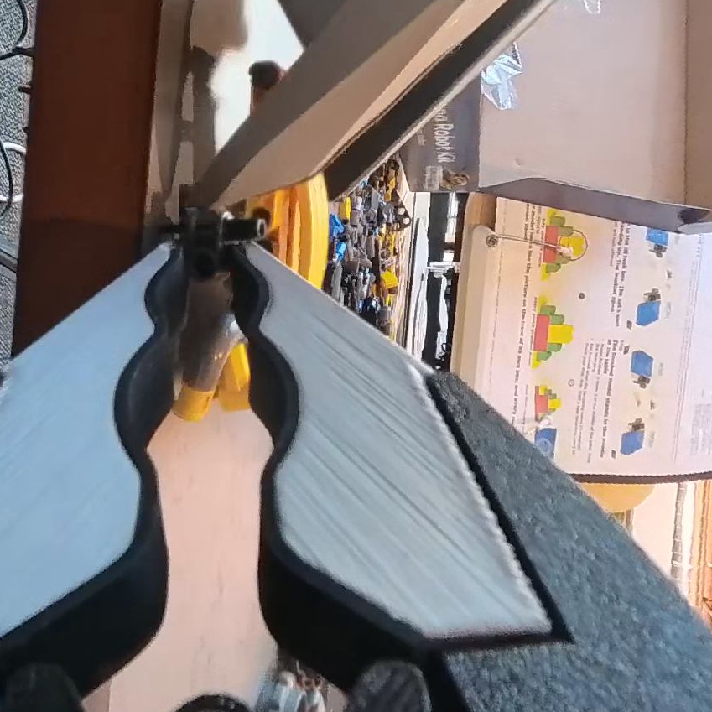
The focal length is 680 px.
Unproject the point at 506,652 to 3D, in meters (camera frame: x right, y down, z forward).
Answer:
(0.013, 0.027, 0.068)

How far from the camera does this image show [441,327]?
3.124 ft

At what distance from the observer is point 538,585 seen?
2.97 inches

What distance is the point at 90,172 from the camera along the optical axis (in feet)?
0.45

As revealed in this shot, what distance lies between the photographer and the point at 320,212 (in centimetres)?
17.2

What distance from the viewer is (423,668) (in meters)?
0.07

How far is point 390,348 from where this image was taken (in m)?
0.10

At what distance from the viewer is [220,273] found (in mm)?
139

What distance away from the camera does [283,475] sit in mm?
81

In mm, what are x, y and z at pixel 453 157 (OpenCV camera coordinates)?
(66, -147, 512)

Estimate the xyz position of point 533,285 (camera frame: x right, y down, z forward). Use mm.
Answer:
(163, -71, 700)

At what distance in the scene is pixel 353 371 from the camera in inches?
3.93
